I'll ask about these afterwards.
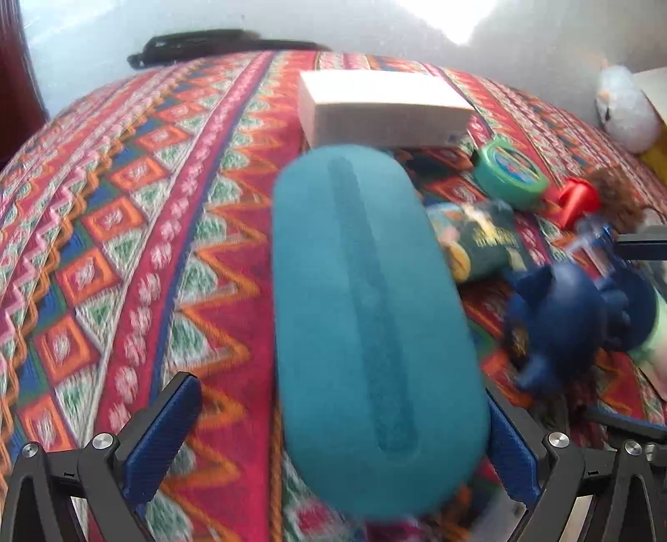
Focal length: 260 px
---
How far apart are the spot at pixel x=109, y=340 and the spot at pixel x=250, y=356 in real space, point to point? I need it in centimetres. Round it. 6
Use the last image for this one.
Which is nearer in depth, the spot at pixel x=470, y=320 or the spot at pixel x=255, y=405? spot at pixel x=255, y=405
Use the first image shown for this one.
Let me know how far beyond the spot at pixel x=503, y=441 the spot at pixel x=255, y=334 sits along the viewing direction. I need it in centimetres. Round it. 3
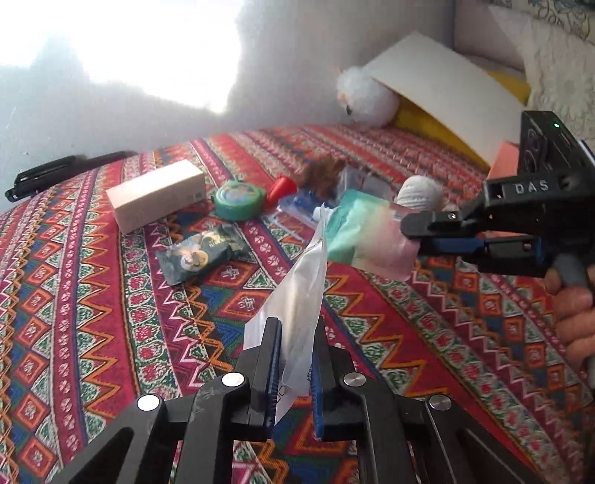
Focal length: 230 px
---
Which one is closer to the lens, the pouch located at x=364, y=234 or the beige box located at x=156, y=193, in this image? pouch
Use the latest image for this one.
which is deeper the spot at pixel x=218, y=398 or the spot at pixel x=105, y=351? spot at pixel x=105, y=351
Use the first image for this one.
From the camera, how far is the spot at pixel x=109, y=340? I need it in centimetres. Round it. 8
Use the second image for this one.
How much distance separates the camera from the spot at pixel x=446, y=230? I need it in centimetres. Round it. 14
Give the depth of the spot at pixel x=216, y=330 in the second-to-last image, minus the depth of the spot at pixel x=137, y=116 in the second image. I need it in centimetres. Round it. -31
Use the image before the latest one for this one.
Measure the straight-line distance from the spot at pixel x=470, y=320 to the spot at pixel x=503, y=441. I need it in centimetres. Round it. 5
